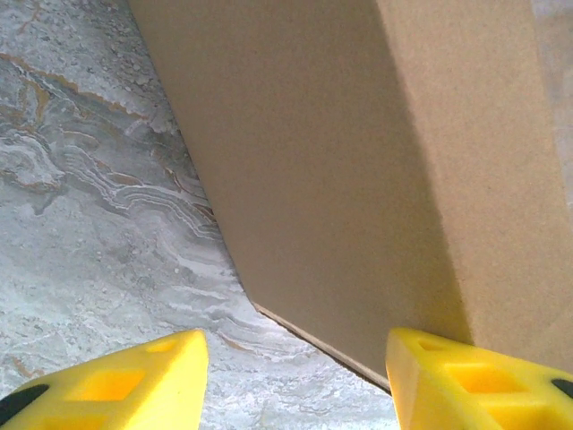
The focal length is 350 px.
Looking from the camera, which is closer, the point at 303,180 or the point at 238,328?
the point at 303,180

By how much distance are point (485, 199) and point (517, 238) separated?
13 mm

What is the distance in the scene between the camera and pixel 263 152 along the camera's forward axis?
0.384ft

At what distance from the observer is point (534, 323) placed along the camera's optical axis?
0.078 meters

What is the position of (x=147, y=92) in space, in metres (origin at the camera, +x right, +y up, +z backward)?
(-0.080, 0.068, -0.194)

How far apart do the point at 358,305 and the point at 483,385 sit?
0.134ft

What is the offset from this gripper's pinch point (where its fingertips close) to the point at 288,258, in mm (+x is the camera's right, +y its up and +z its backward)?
(-2, 18, -45)

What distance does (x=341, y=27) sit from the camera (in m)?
0.067

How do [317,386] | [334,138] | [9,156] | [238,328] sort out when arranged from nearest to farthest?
[334,138] < [9,156] < [238,328] < [317,386]

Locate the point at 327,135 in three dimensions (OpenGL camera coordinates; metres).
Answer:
(0.009, 0.019, -0.085)

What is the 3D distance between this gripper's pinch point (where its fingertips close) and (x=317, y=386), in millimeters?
177

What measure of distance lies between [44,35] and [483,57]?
19.8 centimetres

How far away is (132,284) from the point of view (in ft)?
0.619

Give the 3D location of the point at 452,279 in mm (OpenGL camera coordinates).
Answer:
(32, -13, -70)

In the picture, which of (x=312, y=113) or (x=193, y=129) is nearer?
(x=312, y=113)

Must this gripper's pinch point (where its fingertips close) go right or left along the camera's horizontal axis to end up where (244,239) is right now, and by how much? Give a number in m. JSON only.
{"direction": "left", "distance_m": 0.024}

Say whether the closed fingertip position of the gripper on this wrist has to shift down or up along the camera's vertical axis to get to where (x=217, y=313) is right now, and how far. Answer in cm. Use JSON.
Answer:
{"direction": "down", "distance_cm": 2.4}

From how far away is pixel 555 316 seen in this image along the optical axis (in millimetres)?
81

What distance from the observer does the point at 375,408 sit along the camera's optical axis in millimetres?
274

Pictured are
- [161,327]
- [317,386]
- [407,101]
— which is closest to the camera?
[407,101]

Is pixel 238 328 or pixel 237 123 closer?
pixel 237 123

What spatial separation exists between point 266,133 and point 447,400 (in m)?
0.084

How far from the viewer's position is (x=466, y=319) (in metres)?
0.071

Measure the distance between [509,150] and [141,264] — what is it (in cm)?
17.9

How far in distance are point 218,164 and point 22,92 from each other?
0.331 ft

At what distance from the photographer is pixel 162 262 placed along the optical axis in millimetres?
197

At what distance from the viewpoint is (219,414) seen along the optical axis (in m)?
0.212
